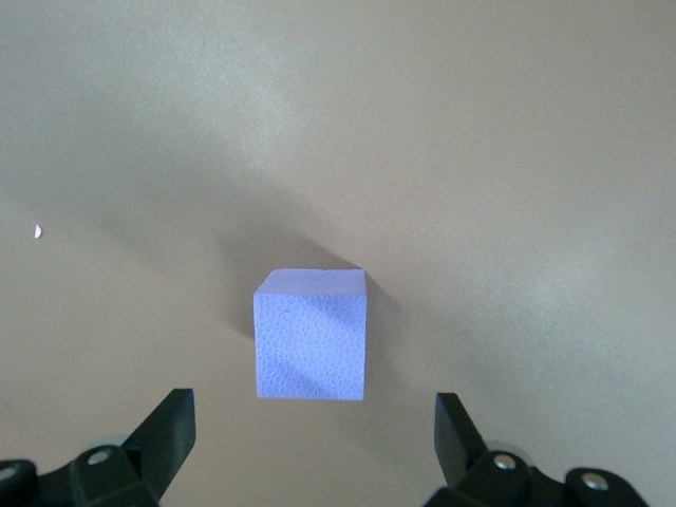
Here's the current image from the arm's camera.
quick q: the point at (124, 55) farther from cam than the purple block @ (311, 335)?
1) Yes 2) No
1) Yes
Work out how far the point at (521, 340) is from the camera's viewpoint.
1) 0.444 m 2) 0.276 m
2) 0.276 m
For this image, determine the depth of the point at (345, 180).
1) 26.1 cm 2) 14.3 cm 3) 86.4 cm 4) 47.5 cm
1) 26.1 cm
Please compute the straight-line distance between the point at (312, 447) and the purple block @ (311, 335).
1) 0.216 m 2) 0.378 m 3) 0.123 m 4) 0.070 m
3) 0.123 m
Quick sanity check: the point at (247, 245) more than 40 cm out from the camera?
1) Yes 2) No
2) No
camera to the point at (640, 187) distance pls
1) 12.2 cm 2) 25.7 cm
2) 25.7 cm
